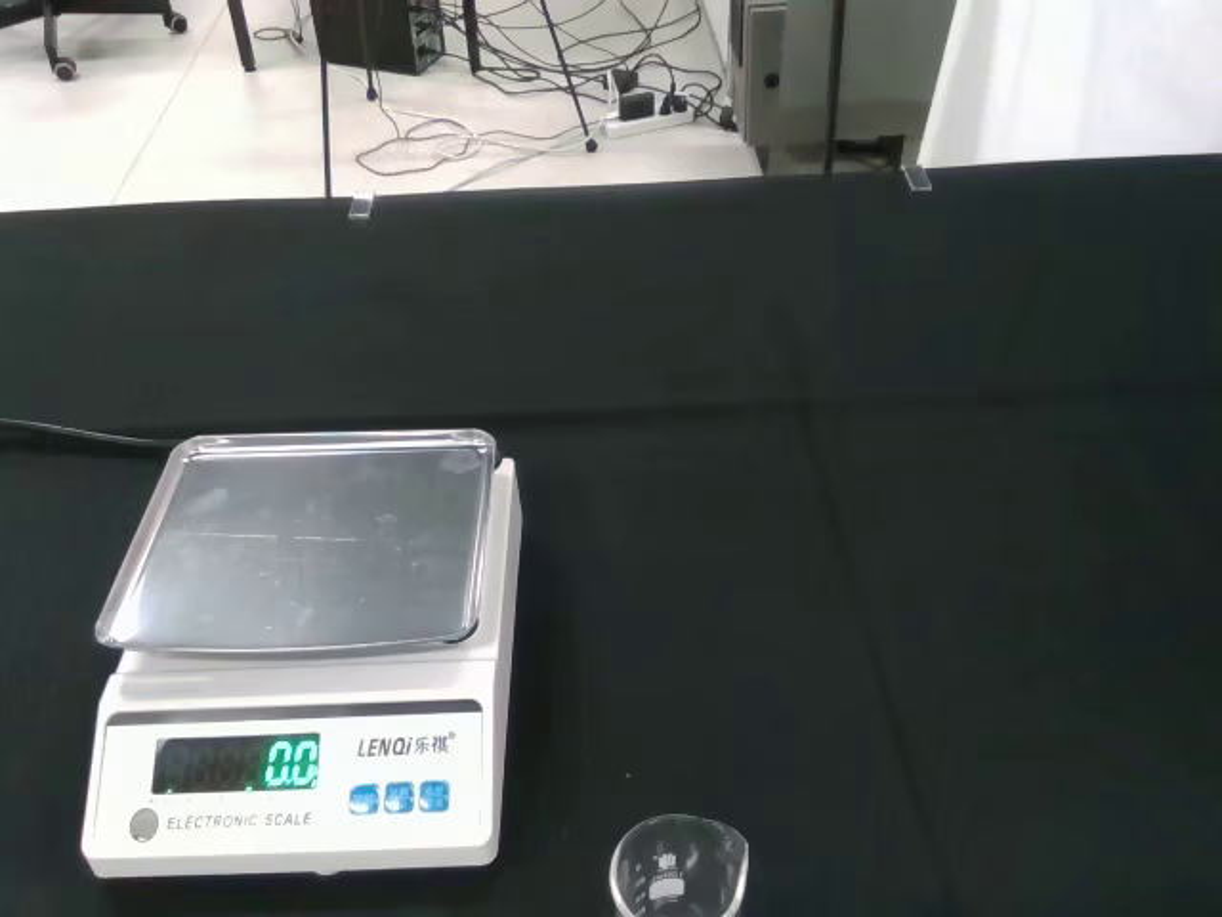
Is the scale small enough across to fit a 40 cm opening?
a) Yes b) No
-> a)
